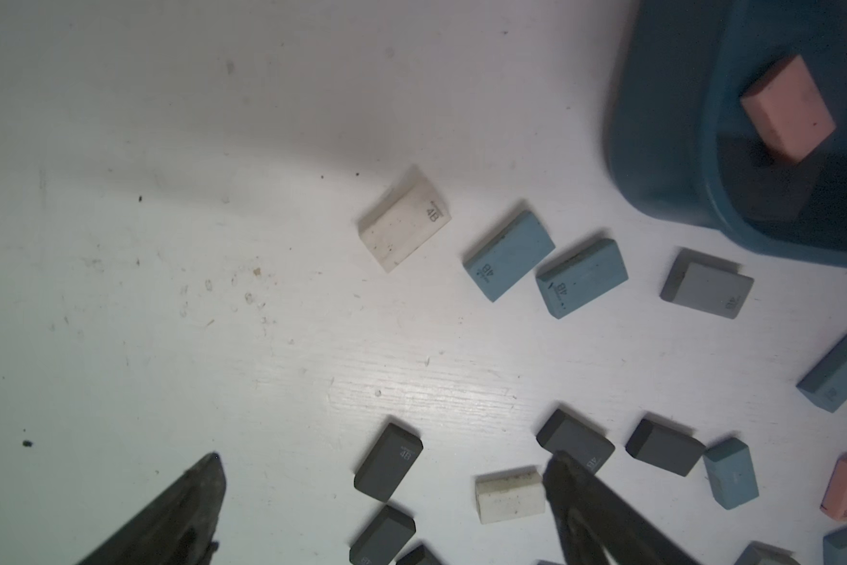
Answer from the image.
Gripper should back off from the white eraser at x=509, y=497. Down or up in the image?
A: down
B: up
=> B
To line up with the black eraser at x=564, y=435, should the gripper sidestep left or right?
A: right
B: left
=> A
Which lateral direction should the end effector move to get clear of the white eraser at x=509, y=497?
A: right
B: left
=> B
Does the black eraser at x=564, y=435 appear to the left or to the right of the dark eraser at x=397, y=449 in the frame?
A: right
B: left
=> A
